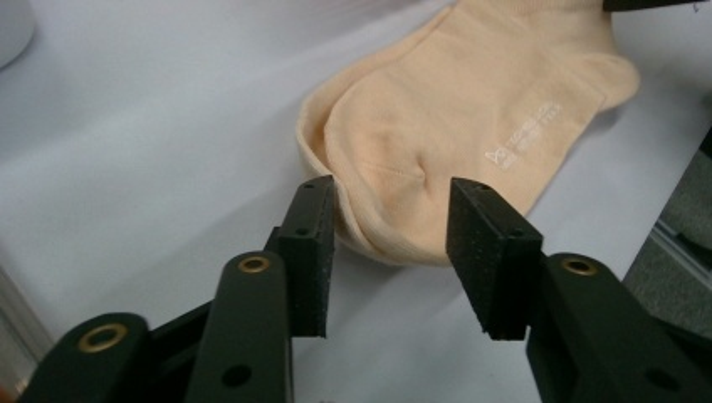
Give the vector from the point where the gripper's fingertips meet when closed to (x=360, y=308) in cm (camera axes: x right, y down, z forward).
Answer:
(-0.8, 2.6, 0.2)

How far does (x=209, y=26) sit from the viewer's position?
0.514ft

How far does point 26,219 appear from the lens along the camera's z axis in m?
0.105

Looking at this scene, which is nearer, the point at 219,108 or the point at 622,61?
the point at 219,108

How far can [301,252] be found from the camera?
0.072 metres

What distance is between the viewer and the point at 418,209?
12.4 centimetres

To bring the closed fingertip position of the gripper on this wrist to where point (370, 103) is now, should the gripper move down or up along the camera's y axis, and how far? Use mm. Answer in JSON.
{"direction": "up", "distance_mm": 44}

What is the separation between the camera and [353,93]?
0.452 feet

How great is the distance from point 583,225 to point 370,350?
4.15 inches

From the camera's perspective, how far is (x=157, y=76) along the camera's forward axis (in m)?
0.138

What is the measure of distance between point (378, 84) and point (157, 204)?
0.302ft

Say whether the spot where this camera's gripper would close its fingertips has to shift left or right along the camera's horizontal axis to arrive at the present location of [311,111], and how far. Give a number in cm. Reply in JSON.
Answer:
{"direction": "left", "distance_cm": 2.5}

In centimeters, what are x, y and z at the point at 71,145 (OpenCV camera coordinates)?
(-9.3, -1.8, 11.8)

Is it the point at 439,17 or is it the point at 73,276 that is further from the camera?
the point at 439,17

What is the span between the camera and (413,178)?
12.5 centimetres

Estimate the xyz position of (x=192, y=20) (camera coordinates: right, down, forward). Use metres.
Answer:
(-0.070, -0.078, 0.156)

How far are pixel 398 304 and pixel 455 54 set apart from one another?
0.124m

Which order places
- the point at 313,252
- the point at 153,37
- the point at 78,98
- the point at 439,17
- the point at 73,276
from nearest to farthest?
the point at 313,252, the point at 73,276, the point at 78,98, the point at 153,37, the point at 439,17

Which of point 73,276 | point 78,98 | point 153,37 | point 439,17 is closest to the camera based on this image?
point 73,276

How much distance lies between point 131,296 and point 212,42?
0.106 meters

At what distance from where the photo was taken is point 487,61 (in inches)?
6.95

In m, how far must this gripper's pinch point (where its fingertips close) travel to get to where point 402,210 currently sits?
0.010

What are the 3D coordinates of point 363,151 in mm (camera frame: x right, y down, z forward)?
(3, -17, 124)

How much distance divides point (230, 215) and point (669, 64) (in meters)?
0.276

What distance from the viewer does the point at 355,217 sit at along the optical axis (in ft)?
0.348

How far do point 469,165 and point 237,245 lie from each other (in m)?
0.091
